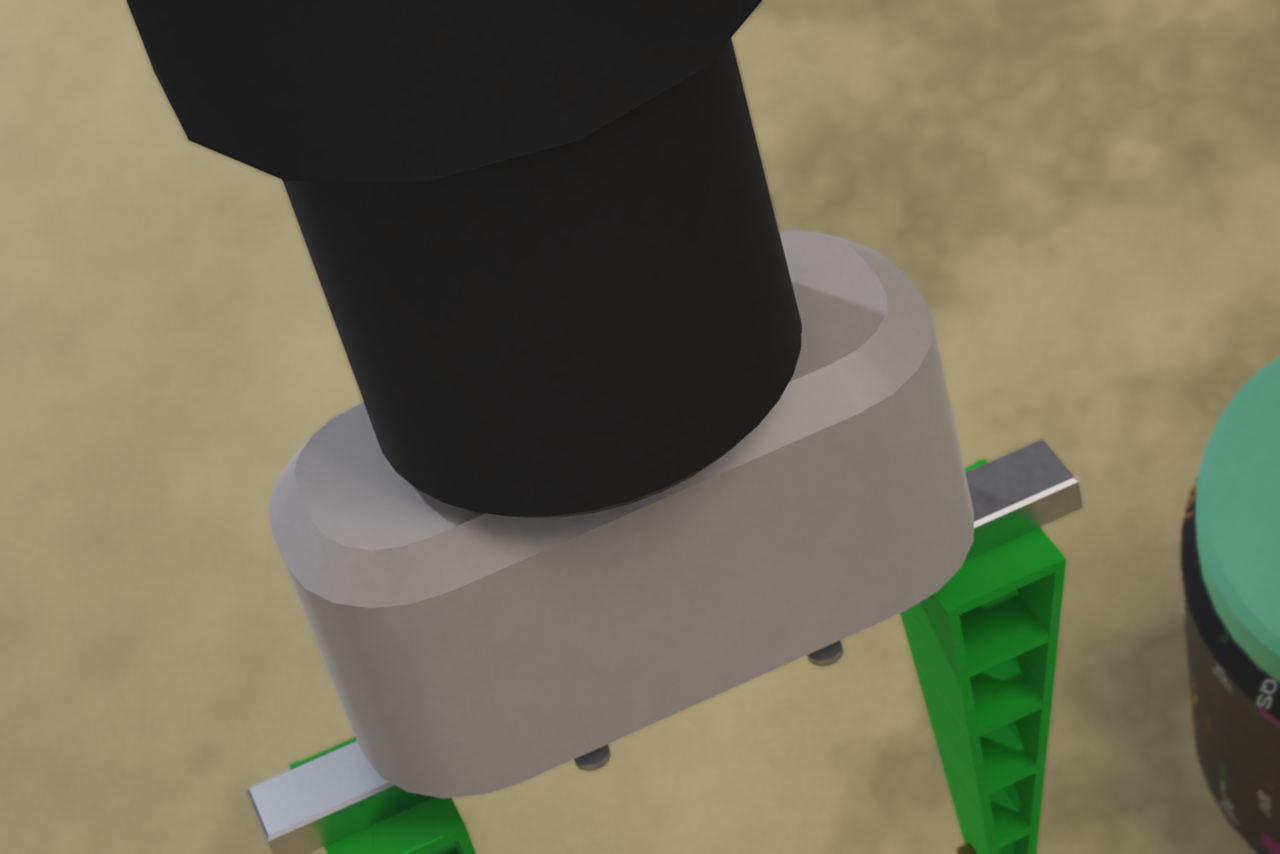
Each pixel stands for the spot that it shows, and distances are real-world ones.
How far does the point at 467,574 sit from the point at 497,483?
14 mm

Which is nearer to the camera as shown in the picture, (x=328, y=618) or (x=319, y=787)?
(x=328, y=618)

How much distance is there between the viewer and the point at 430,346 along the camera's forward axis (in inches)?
14.17

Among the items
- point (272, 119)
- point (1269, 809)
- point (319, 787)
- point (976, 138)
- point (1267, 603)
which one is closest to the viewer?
point (272, 119)

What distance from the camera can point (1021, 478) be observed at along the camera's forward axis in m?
0.43

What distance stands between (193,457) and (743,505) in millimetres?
340

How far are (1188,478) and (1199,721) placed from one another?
0.252ft

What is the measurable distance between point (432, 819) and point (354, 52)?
0.430 ft

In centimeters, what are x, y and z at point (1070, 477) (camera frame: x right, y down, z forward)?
(5.9, 0.7, 42.9)

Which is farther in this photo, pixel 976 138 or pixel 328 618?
pixel 976 138

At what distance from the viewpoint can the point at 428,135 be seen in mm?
326

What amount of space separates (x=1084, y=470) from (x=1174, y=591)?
0.113ft

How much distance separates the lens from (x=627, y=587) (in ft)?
1.28

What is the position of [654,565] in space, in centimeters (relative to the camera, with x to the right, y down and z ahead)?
(0.2, 1.7, 38.9)

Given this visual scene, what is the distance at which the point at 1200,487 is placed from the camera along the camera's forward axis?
21.67 inches

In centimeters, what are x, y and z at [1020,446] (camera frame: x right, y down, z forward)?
(8.2, 0.4, 67.2)

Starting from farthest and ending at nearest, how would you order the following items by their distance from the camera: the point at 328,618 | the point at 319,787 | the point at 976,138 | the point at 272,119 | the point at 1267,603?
1. the point at 976,138
2. the point at 1267,603
3. the point at 319,787
4. the point at 328,618
5. the point at 272,119

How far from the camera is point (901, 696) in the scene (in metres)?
0.65

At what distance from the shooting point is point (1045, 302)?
68.8 centimetres

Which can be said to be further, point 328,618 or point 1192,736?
point 1192,736

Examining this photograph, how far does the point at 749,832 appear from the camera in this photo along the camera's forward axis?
63.9 cm

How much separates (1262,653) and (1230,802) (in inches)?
2.94

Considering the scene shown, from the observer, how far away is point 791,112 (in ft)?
2.38
